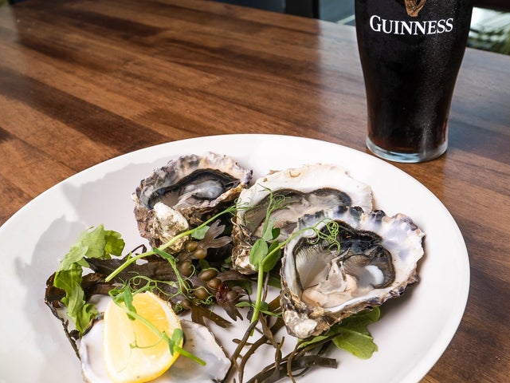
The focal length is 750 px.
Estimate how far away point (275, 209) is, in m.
0.47
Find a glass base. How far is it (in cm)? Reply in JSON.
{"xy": [406, 155], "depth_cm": 60.6}
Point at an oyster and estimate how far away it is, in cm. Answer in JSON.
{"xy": [347, 266], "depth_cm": 43.6}
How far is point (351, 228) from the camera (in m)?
0.45
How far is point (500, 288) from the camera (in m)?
0.47
